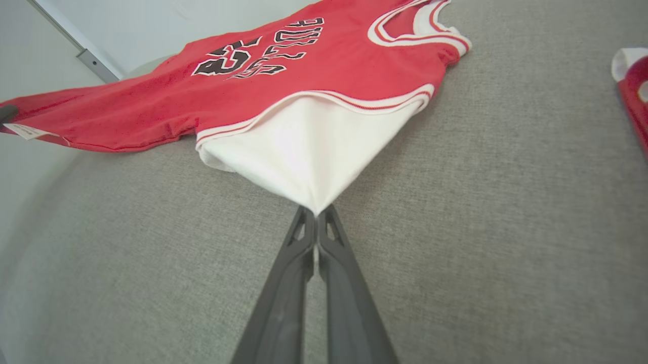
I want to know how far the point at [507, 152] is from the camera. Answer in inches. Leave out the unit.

4.7

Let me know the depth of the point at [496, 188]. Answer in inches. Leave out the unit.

4.4

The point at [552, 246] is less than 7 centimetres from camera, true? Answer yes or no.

No.

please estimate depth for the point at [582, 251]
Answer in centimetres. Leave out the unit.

9.0

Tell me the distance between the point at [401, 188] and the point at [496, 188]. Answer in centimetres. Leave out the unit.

4.2

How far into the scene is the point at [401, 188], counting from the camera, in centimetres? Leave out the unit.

12.5

